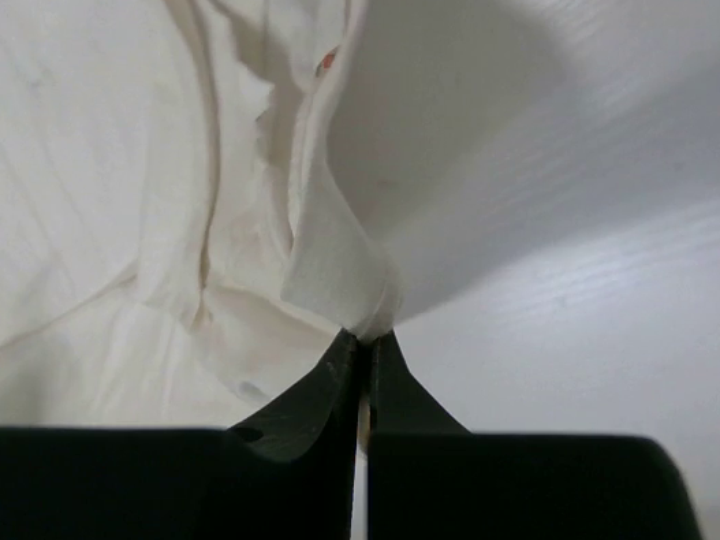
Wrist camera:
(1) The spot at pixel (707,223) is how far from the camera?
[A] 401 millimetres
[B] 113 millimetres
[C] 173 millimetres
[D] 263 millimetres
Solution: C
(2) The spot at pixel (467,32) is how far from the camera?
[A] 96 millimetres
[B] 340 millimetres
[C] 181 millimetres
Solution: C
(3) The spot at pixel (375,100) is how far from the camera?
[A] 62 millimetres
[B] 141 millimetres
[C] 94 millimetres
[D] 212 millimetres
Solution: D
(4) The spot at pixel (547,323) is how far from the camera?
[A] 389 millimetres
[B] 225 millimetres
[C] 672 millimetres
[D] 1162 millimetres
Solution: B
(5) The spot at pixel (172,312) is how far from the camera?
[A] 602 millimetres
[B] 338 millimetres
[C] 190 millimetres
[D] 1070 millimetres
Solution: B
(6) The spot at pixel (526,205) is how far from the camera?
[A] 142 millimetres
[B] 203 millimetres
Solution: B
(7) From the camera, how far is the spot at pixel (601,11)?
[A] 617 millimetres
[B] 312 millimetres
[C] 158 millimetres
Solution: C
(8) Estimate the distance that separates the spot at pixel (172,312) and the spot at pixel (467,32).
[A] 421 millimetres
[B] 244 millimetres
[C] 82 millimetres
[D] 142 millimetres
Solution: B
